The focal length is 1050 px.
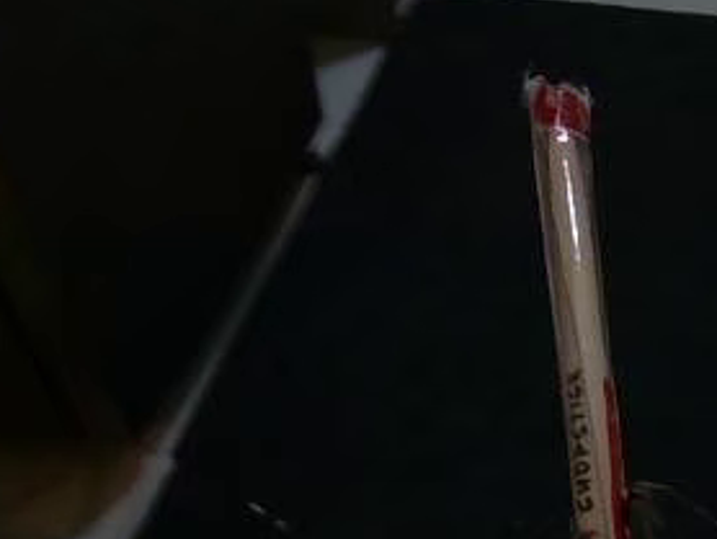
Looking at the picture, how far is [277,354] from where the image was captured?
3.546 ft

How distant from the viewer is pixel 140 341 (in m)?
0.972

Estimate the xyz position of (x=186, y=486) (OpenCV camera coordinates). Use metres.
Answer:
(-0.153, 0.197, 0.979)

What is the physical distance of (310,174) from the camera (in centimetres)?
128.1

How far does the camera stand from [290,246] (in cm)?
119.8

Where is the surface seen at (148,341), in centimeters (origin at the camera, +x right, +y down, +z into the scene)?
(-18.3, 6.6, 98.1)

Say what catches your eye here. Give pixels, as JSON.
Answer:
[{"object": "thin stick", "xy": [579, 380]}]

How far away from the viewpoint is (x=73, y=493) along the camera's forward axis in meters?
0.990

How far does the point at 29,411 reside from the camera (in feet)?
3.217

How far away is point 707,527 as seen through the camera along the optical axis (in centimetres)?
8.5

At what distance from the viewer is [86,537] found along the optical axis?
0.956 m
